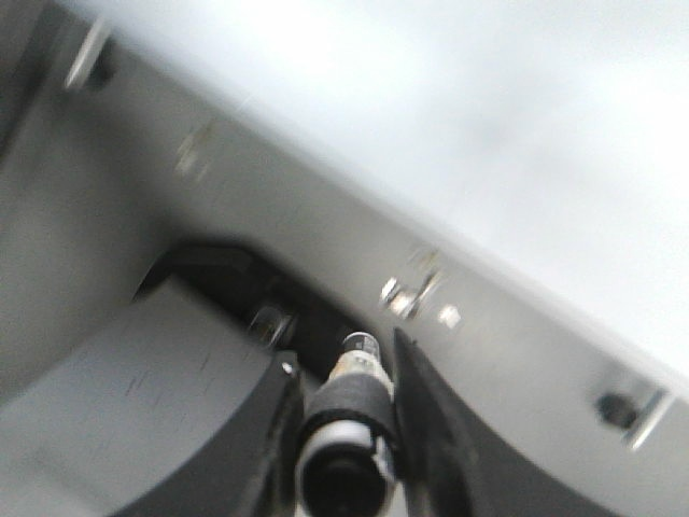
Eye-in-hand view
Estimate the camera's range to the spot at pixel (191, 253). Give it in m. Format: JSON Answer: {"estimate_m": 1.043}
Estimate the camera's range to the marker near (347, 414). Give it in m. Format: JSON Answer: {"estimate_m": 0.087}
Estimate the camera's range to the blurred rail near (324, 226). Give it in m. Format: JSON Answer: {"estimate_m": 1.037}
